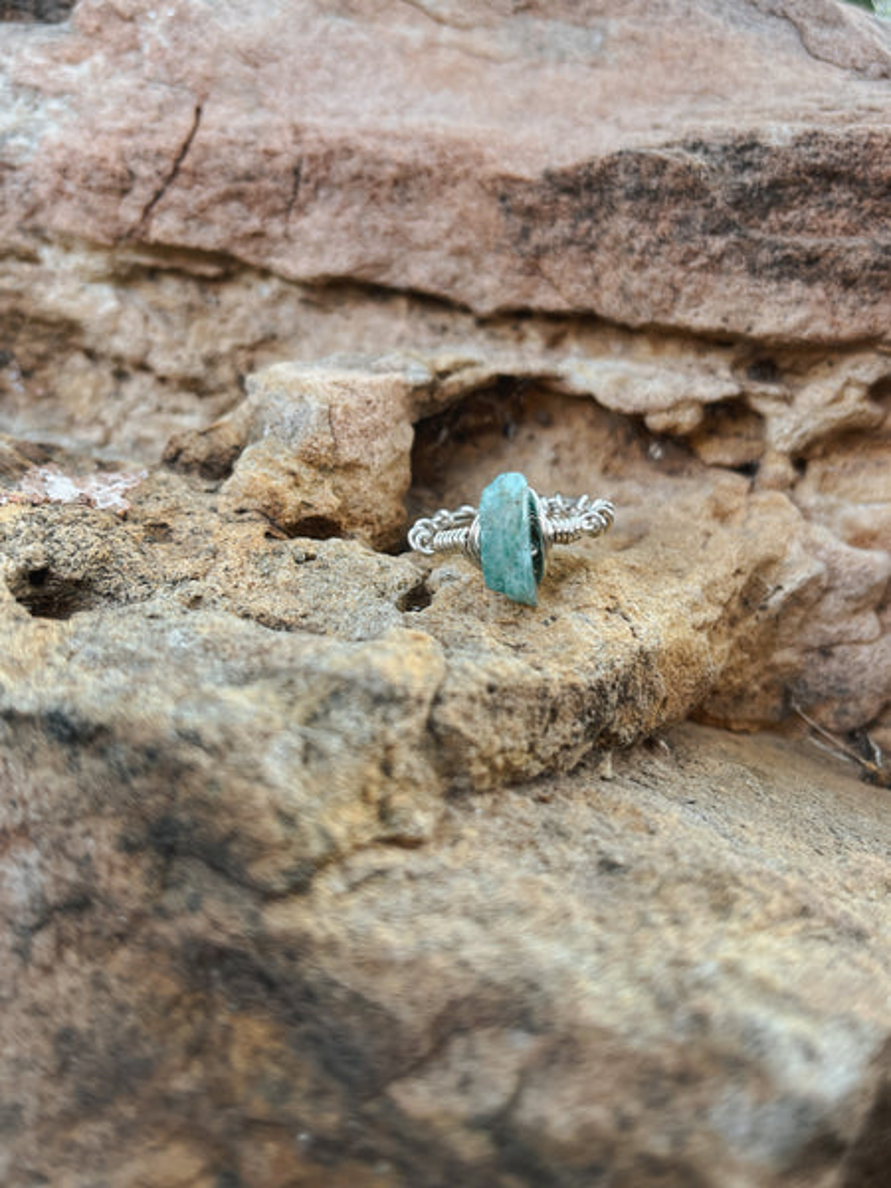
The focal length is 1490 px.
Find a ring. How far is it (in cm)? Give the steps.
Location: (511, 533)
Edges: (410, 545), (612, 519)
Span in pixels = sqrt((612 - 410)**2 + (545 - 519)**2) = 204 px
Real span ~ 2.0 cm
Distance = focal length * real span / span in pixels = 1490 * 2.0 / 204 = 14.6 cm
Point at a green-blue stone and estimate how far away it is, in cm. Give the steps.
Location: (511, 539)
Edges: (503, 476), (517, 600)
Span in pixels = sqrt((517 - 503)**2 + (600 - 476)**2) = 125 px
Real span ~ 1.2 cm
Distance = focal length * real span / span in pixels = 1490 * 1.2 / 125 = 14.3 cm
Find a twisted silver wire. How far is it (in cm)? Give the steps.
Location: (551, 523)
Edges: (408, 537), (614, 513)
Span in pixels = sqrt((614 - 408)**2 + (537 - 513)**2) = 207 px
Real span ~ 2.2 cm
Distance = focal length * real span / span in pixels = 1490 * 2.2 / 207 = 15.8 cm
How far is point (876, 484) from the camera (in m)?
0.175
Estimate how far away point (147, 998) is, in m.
0.128
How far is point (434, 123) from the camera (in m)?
0.180
